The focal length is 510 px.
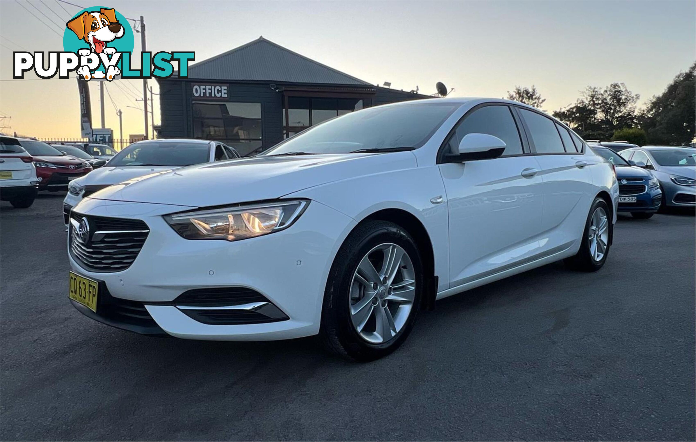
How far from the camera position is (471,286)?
343 cm

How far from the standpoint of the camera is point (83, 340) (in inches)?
125

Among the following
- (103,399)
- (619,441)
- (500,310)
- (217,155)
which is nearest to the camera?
(619,441)

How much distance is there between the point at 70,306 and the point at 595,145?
11.6m

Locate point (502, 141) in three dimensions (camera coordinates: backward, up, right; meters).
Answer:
(-3.53, 0.55, 1.08)

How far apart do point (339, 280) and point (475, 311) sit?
156 cm

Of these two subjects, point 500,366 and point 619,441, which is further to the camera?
point 500,366

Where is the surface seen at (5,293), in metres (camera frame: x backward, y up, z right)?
(-4.30, -0.62, -2.90)

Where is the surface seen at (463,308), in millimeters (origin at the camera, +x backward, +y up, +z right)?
(-3770, -648, 860)

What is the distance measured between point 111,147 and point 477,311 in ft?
78.9

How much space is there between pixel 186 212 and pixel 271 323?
0.65m

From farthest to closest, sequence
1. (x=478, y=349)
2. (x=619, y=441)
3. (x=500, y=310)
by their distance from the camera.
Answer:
(x=500, y=310), (x=478, y=349), (x=619, y=441)

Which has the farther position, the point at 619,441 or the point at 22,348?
the point at 22,348

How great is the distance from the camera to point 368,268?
271cm

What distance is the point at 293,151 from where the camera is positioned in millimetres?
3695

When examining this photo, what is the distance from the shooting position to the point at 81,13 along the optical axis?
2216 centimetres

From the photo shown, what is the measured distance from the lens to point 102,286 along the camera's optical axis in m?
2.49

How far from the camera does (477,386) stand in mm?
2512

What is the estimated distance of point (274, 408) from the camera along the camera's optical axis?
2320 millimetres

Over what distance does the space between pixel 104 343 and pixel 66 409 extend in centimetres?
81

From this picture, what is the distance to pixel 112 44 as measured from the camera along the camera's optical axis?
20.6 m

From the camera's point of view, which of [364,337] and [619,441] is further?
[364,337]

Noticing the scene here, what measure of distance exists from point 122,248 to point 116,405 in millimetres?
731
